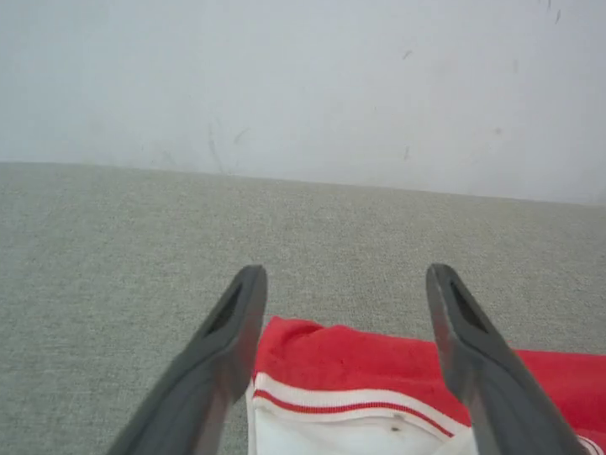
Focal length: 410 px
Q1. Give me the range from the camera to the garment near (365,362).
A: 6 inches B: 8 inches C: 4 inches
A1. B

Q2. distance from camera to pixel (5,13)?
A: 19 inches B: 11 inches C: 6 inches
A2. A

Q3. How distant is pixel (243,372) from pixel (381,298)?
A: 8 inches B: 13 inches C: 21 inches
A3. A

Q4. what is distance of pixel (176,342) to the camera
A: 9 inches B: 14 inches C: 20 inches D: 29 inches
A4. A

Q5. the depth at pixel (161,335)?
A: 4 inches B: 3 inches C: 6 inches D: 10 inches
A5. D

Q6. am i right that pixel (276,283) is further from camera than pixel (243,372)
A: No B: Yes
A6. B

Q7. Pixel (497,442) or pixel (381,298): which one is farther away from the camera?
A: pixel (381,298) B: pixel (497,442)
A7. A

